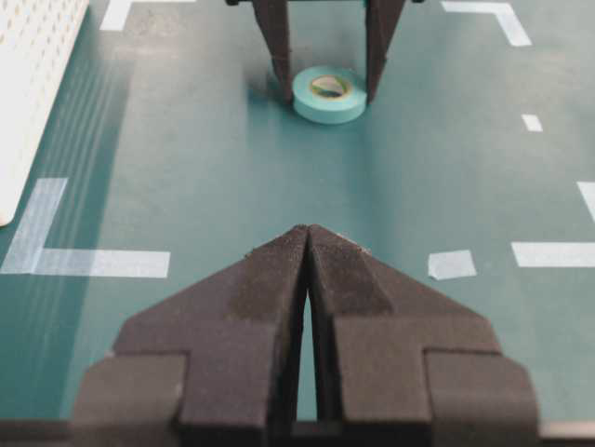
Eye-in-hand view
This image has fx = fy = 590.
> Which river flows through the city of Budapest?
The Danube
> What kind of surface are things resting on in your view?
A flat, dark green surface
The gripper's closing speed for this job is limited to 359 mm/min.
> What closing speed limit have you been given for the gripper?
The gripper's closing speed is limited to 359 mm/min.
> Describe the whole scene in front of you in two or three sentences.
A light teal ring-shaped roll rests on a dark green surface marked with pale strips and corner shapes. Two dark prongs reach in from the top on either side of the roll, and dark gripper fingers fill the lower middle of the view. A white perforated object stands along the left edge.
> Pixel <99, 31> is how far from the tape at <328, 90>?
In the real scene, the tape at <328, 90> and pixel <99, 31> are separated by 0.194 m, point to point.
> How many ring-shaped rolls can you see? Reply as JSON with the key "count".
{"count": 1}
